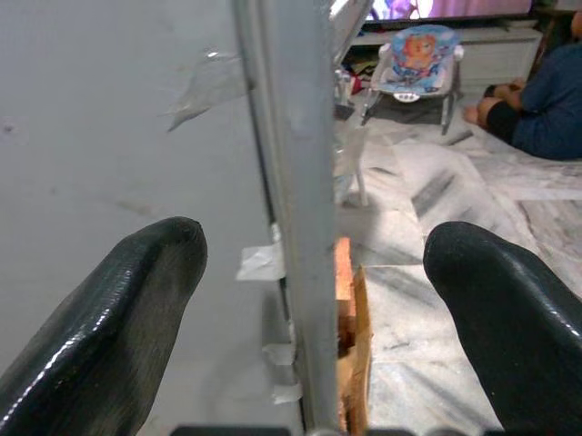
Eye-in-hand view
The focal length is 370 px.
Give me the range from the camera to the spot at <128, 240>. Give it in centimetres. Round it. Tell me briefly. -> The spot at <128, 240> sits 8cm from the camera.
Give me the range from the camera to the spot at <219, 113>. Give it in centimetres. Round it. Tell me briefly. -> The spot at <219, 113> sits 20cm from the camera.
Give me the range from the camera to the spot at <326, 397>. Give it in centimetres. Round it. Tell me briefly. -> The spot at <326, 397> sits 42cm from the camera.
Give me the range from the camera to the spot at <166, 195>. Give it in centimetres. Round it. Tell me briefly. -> The spot at <166, 195> sits 23cm from the camera.
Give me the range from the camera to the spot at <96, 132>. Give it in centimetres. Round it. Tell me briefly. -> The spot at <96, 132> sits 20cm from the camera.
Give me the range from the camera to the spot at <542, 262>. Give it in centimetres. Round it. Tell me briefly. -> The spot at <542, 262> sits 7cm from the camera.
